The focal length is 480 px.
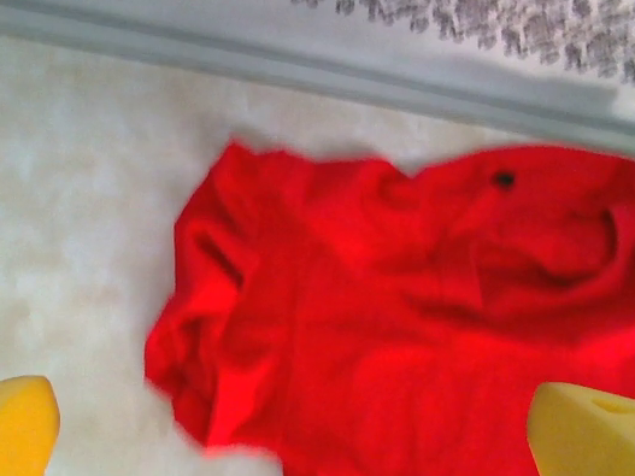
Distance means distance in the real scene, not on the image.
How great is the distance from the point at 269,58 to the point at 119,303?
0.694 feet

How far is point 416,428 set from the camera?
298 mm

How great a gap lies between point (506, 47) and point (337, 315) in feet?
0.837

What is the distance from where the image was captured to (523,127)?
1.377ft

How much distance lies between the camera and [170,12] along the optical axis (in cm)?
33.4

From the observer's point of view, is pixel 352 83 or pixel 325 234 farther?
pixel 352 83

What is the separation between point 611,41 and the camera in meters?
0.378

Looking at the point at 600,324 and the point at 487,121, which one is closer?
the point at 600,324

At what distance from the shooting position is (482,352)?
1.066 feet

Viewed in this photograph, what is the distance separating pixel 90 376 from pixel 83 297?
0.045 meters

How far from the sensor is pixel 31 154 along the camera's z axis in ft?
0.909

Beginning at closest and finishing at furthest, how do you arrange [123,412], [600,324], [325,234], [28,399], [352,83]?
[28,399]
[123,412]
[325,234]
[600,324]
[352,83]

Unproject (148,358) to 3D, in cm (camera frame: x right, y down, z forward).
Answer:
(-9.0, 6.4, 24.8)

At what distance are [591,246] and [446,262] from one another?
13.1cm

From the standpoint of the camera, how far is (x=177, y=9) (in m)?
0.333

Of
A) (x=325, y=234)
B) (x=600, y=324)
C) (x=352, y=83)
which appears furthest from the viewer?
(x=352, y=83)

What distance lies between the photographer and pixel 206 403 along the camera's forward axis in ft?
0.801

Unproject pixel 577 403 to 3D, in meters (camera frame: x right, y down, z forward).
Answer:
(0.045, 0.028, 0.084)

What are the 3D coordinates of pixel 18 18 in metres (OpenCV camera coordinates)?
(-0.200, -0.147, 0.301)

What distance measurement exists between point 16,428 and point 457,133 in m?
0.373

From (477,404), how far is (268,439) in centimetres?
14.5

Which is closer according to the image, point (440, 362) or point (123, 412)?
point (123, 412)

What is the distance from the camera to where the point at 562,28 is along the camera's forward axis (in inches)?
14.33
